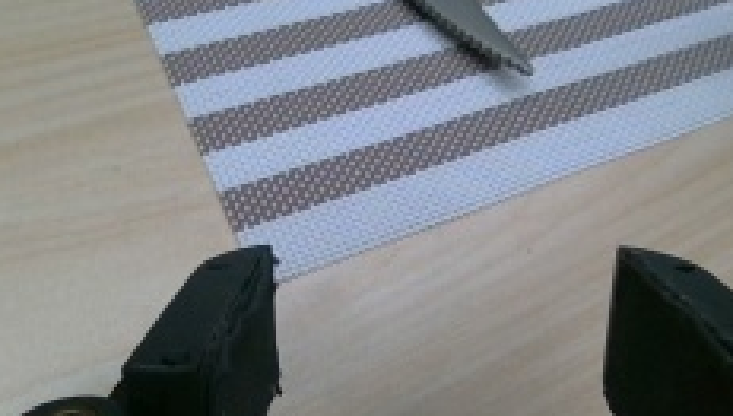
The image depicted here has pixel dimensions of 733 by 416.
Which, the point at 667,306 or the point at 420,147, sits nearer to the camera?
the point at 667,306

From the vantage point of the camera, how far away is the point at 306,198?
0.514 ft

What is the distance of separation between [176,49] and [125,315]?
0.245ft

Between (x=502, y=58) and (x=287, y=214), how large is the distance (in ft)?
0.235

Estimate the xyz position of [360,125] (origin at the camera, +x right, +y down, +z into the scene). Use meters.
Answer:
(-0.001, -0.020, 0.170)

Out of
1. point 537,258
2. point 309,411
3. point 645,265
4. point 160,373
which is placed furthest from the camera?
point 537,258

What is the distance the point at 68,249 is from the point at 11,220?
1.5cm

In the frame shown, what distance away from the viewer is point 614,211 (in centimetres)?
16.3

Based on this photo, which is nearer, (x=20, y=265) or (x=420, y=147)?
(x=20, y=265)

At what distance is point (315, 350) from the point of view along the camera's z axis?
0.136 m

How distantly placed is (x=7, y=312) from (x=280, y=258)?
0.179 ft

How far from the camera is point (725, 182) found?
0.171 m

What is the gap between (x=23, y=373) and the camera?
0.129m

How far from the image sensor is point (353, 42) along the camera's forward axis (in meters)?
0.187

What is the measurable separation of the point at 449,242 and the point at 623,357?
0.210 ft

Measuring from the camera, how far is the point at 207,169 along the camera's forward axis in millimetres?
159

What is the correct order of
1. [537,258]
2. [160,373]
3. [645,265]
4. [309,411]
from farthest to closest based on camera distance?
1. [537,258]
2. [309,411]
3. [645,265]
4. [160,373]

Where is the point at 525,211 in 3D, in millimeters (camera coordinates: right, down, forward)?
(37, 1, 161)

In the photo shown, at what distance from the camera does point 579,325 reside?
0.474 feet

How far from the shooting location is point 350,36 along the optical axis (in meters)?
0.188

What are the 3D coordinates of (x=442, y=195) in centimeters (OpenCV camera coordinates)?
(1.8, -0.3, 16.0)

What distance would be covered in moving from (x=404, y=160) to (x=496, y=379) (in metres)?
0.057

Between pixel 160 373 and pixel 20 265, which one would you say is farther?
pixel 20 265
